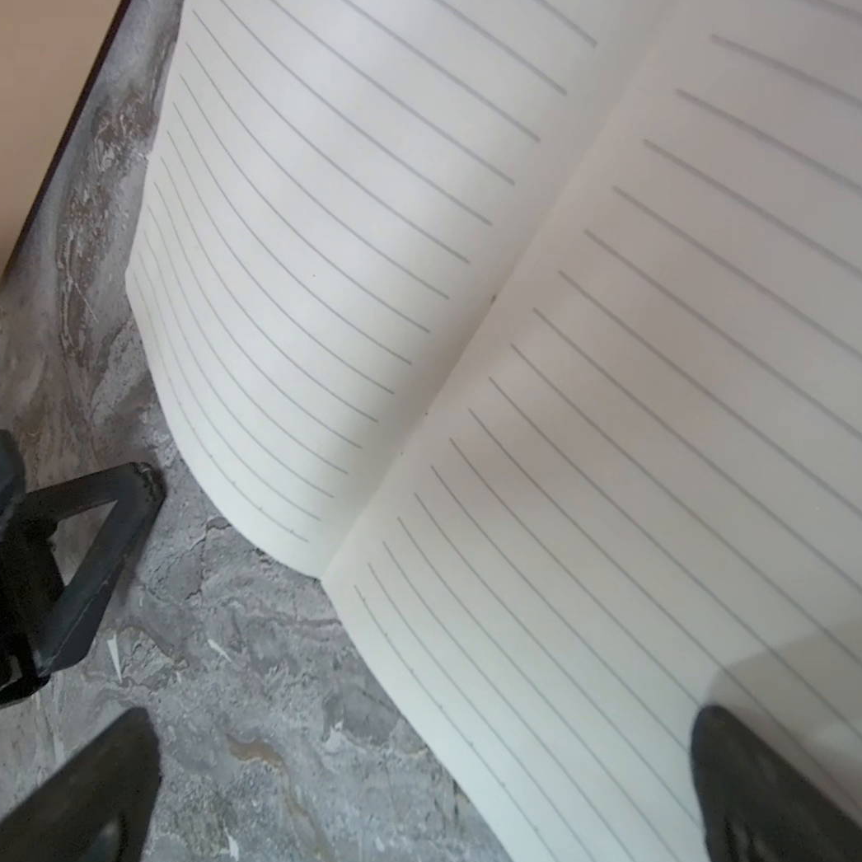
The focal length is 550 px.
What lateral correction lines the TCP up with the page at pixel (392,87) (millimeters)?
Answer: Left: 9 mm
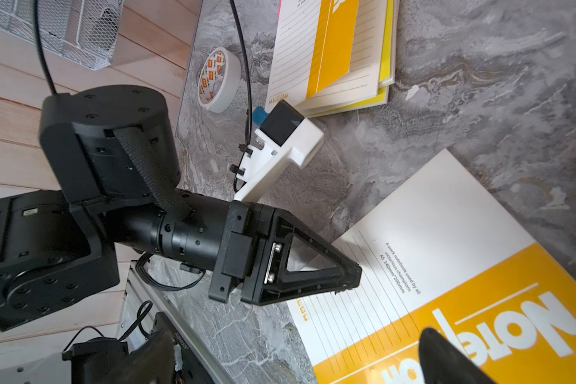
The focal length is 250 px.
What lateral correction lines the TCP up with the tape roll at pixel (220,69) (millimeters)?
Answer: Left: 125 mm
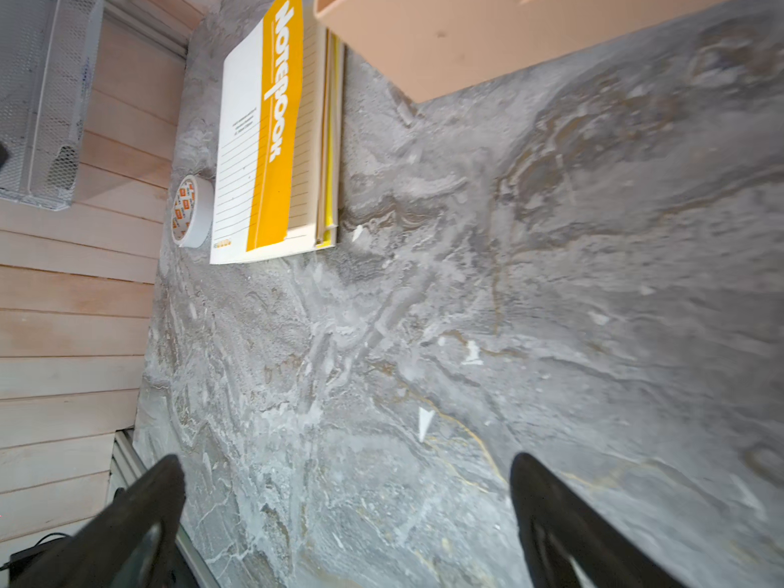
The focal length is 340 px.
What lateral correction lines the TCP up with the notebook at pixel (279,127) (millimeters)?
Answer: Left: 63 mm
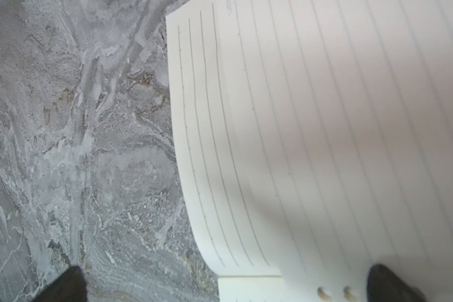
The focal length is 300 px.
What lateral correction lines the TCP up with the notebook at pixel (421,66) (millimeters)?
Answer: Right: 60 mm
